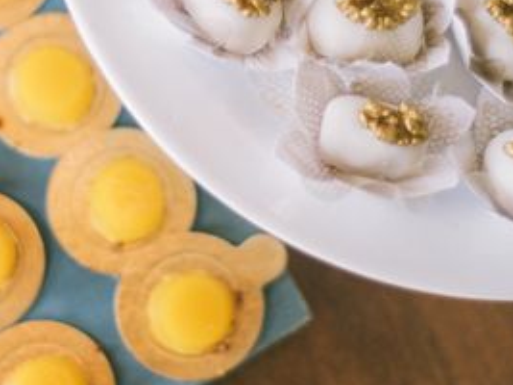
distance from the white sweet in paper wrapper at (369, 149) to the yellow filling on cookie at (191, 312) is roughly 6 in
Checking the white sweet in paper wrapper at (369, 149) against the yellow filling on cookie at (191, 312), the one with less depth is the white sweet in paper wrapper.
